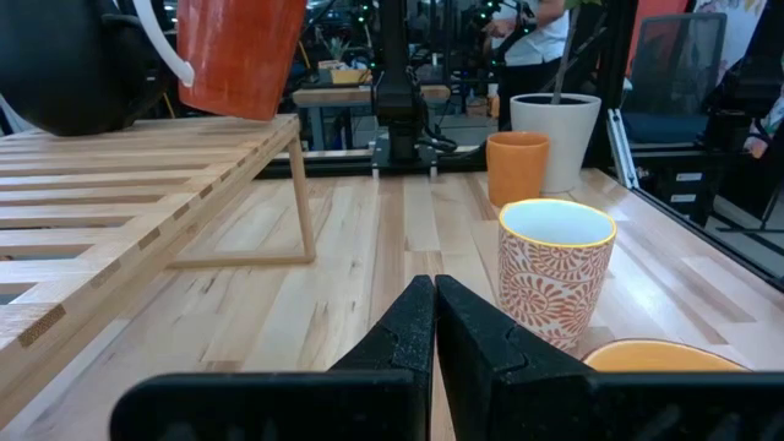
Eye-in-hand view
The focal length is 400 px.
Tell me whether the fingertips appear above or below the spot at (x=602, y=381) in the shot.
above

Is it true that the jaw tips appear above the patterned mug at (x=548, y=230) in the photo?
no

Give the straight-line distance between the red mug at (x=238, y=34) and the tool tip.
about 11.9 in

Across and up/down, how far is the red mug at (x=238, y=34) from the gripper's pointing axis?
5.4 in to the left and 3.6 in up

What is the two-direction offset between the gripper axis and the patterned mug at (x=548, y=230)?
4.9 in to the right and 2.8 in down

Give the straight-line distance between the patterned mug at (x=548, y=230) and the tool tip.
about 10.8 in

